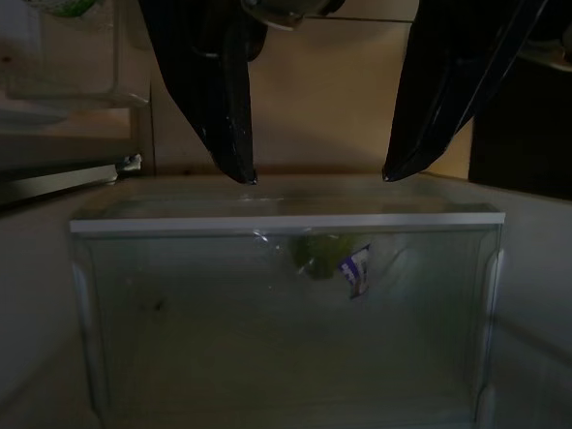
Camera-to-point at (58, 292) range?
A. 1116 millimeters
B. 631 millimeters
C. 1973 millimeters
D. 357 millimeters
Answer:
D
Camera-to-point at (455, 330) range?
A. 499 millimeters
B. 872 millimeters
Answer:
A
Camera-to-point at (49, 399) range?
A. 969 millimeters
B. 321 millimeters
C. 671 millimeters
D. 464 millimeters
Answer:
B
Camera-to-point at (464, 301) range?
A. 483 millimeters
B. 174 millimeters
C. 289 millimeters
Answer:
A
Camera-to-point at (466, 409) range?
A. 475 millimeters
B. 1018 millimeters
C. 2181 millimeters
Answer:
A
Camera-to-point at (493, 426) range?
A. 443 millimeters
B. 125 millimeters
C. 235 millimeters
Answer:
A
